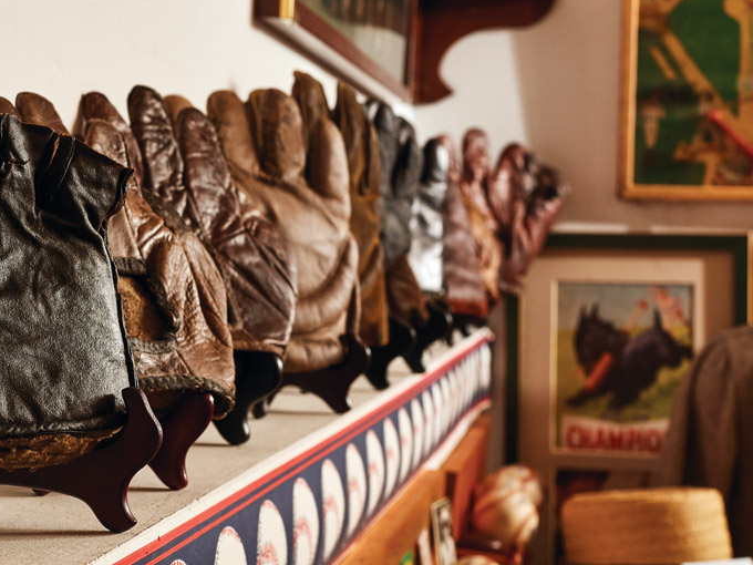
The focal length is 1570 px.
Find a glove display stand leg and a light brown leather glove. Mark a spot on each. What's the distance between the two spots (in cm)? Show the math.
Glove display stand leg: pixel (73, 476), depth: about 81.0 cm
Light brown leather glove: pixel (152, 273), depth: about 92.4 cm
Offset in the image plane: about 10.6 cm
Depth offset = 92.4 - 81.0 = 11.4 cm
Total distance = sqrt(offset in the image plane^2 + depth offset^2) = sqrt(10.6^2 + 11.4^2) = 15.6 cm
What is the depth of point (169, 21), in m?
1.283
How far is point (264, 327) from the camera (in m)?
1.057
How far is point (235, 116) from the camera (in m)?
1.221
